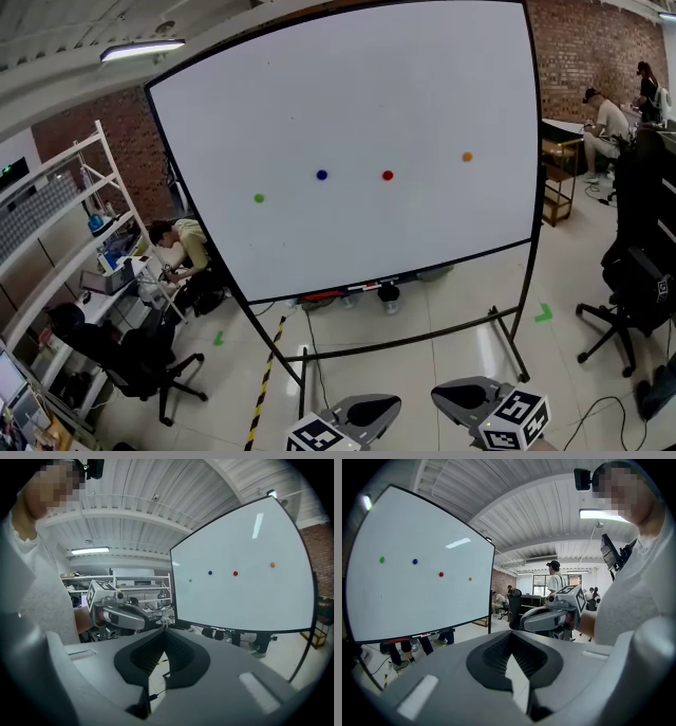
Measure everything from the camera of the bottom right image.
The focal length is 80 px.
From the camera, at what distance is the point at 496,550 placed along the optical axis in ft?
10.446

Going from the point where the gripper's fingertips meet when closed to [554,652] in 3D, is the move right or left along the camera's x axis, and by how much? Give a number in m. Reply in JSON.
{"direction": "right", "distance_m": 0.026}

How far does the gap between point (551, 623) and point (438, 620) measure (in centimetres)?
67.0

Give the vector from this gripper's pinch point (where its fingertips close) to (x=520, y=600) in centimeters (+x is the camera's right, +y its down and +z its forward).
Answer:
(25.4, 14.2, 174.5)

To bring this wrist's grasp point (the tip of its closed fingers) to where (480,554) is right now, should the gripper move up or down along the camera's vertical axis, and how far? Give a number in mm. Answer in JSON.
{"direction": "up", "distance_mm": 461}

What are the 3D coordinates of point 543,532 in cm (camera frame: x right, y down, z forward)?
(104.7, -187.5, 201.0)

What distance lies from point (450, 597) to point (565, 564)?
17.241ft

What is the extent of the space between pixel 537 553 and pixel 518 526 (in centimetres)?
185.5

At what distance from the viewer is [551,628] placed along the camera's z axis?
148mm

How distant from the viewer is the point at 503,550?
318.9 cm

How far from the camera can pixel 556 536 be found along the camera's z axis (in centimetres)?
204.2

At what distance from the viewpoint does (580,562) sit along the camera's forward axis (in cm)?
316.2

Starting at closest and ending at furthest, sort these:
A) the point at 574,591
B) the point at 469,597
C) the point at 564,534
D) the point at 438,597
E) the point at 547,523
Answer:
the point at 574,591 < the point at 438,597 < the point at 469,597 < the point at 547,523 < the point at 564,534

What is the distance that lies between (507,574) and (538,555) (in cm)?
238.9

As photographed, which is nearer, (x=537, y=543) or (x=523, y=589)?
(x=537, y=543)

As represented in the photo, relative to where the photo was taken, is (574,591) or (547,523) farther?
(547,523)

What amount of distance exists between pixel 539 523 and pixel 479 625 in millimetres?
3599

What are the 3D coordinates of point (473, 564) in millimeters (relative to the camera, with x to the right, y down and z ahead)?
(-352, -264, 697)

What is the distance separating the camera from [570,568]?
4.313 m

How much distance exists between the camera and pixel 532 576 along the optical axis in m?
5.099

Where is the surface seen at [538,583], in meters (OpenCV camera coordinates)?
(1.949, -0.606, 5.044)

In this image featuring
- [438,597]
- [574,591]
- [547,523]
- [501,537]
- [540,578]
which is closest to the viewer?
[574,591]

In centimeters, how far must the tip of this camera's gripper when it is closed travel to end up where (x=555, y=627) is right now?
10.3

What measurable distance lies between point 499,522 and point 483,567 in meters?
1.931

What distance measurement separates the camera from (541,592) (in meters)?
4.944

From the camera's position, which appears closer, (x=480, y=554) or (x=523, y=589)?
(x=480, y=554)

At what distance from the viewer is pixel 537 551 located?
128.54 inches
